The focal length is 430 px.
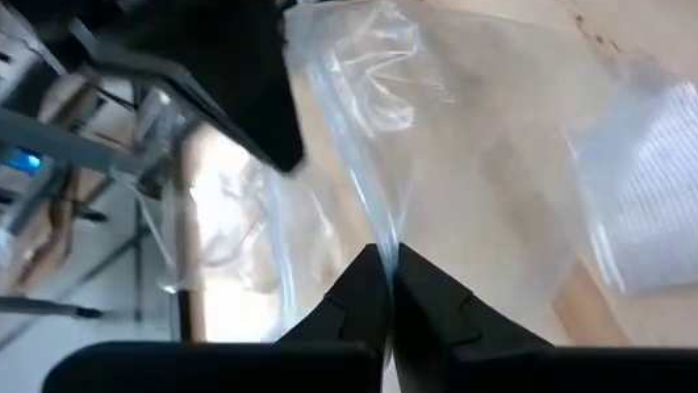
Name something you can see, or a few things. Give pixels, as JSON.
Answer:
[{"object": "clear plastic bag", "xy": [451, 120]}]

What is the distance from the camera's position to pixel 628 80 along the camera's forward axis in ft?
0.969

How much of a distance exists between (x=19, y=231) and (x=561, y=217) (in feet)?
9.381

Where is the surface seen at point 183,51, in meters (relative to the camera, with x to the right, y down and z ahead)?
(-0.049, -0.043, 0.124)

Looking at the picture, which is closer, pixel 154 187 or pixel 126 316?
pixel 154 187

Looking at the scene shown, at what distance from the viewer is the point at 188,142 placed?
2.126 ft

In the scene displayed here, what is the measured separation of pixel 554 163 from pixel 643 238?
0.085 metres

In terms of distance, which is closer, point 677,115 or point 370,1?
point 677,115

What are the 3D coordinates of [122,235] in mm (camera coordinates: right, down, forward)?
(-1399, 243, 2622)

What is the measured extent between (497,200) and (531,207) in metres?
0.026

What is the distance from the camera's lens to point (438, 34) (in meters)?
0.411

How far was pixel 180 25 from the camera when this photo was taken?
0.122m

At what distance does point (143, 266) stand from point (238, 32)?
2538 millimetres

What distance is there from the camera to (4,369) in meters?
3.066

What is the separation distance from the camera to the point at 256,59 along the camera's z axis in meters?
0.141

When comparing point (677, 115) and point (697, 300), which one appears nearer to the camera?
point (697, 300)

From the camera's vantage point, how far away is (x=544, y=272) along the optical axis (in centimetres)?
29.3

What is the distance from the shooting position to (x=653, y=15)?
0.977ft
